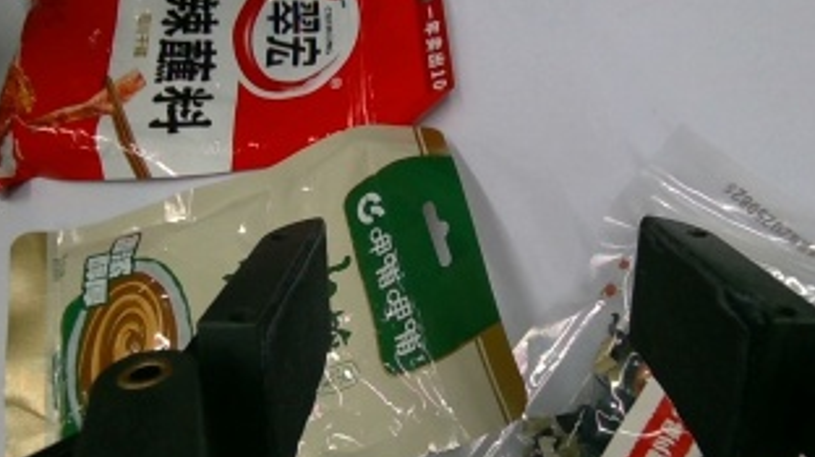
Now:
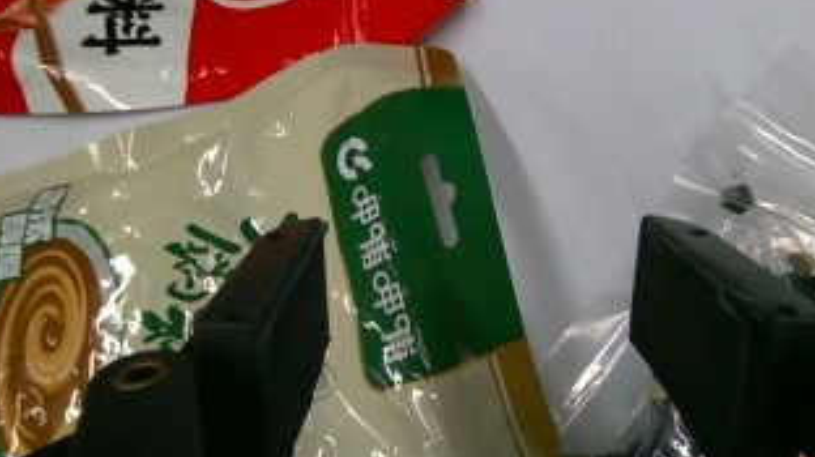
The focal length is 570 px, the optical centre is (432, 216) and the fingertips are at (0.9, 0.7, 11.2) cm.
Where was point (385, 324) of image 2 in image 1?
[397, 328]
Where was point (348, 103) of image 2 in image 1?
[365, 167]
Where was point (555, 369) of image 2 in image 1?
[524, 360]
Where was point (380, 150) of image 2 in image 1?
[390, 200]
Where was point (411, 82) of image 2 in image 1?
[413, 151]
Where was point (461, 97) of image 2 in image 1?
[450, 162]
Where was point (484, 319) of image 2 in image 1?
[472, 314]
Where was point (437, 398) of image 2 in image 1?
[438, 378]
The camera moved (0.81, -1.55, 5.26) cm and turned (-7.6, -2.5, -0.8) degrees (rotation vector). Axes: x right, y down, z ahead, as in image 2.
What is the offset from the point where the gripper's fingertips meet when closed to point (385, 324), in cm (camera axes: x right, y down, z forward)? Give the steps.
Match in image 1: (397, 328)
Lens distortion: small
With the camera's turn undone = (397, 328) rotated by (7.6, 2.5, 0.8) degrees = (421, 251)
Parallax in y = 251 - 324 = -73 px
Pixels from centre = 251 - 216 = 35 px
Depth = (focal length * move down - pixels from centre * move ahead) / parallax = (570 * (-1.55) - 35 * 5.26) / (-73) = (-883.5 - 184.1) / (-73) = -1067.6 / (-73) = 14.6 cm
Right of the camera = (x - centre x) * depth / focal length = (385 - 432) * 14.6 / 570 = -1.2 cm
Down from the camera = (y - centre y) * depth / focal length = (324 - 216) * 14.6 / 570 = 2.8 cm
Offset = (right, down, depth) - fingertips = (-1.2, 2.8, 14.6) - (0.9, 0.7, 11.2) = (-2.1, 2.1, 3.4) cm
Between the fingers? no
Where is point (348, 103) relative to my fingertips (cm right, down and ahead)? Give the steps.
Match in image 1: (365, 167)
Lens distortion: small
With the camera's turn undone = (365, 167) rotated by (7.6, 2.5, 0.8) degrees = (390, 89)
Parallax in x = 390 - 348 = 42 px
Pixels from centre = 390 - 432 = -42 px
Depth = (focal length * move right - pixels from centre * move ahead) / parallax = (570 * 0.81 - (-42) * 5.26) / 42 = (461.7 - (-220.92)) / 42 = 682.62 / 42 = 16.3 cm
Right of the camera = (x - centre x) * depth / focal length = (348 - 432) * 16.3 / 570 = -2.4 cm
Down from the camera = (y - centre y) * depth / focal length = (103 - 216) * 16.3 / 570 = -3.2 cm
Offset = (right, down, depth) - fingertips = (-2.4, -3.2, 16.3) - (0.9, 0.7, 11.2) = (-3.3, -3.9, 5.1) cm
Between the fingers? no
